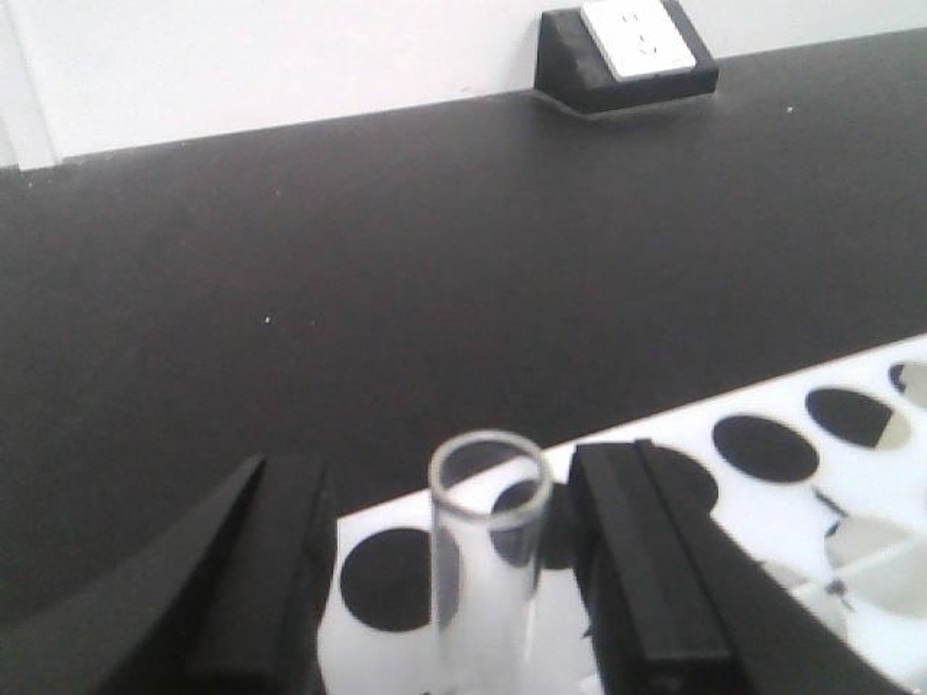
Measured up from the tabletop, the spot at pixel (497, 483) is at 143 millimeters.
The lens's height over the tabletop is 220 millimeters.
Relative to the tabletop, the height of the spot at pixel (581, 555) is 131 millimeters.
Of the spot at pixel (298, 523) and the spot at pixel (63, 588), the spot at pixel (298, 523) is higher.
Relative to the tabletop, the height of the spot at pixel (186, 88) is 40 millimeters.
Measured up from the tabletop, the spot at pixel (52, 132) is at 21 millimeters.
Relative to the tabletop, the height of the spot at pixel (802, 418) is 98 millimeters.
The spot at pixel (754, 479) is 97 millimeters above the tabletop.
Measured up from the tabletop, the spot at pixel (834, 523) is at 98 millimeters.
